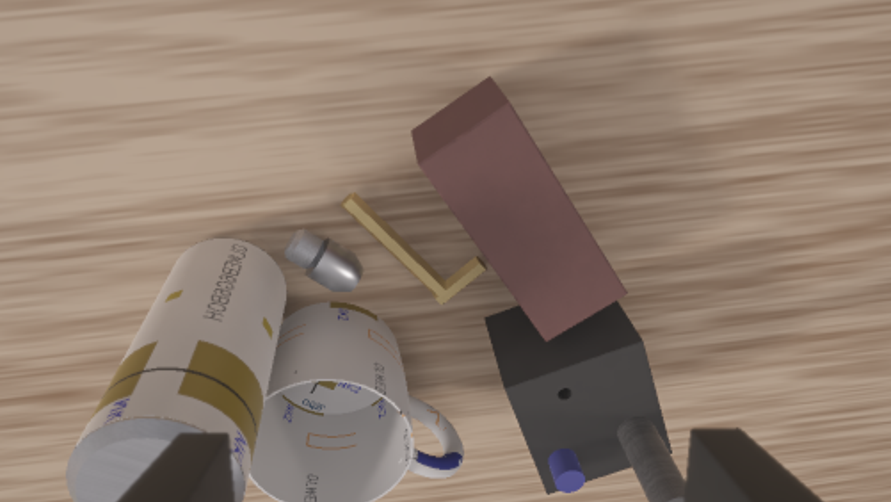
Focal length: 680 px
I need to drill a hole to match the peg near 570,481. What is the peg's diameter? 1.3 cm
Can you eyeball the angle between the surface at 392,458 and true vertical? 1 deg
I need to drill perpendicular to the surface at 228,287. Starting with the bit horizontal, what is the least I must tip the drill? 0 deg
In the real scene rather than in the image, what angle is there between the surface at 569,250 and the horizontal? 0 deg
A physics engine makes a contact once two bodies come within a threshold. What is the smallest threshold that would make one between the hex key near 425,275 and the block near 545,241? 0.8 cm
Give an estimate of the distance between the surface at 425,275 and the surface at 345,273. 3.9 cm
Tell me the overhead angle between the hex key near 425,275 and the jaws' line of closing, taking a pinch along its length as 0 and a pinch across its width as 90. 49 deg
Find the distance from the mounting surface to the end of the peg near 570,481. 1.4 cm
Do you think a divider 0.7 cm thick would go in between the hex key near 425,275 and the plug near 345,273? Yes
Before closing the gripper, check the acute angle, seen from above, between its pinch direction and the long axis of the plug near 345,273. 37 deg
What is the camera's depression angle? 63 deg
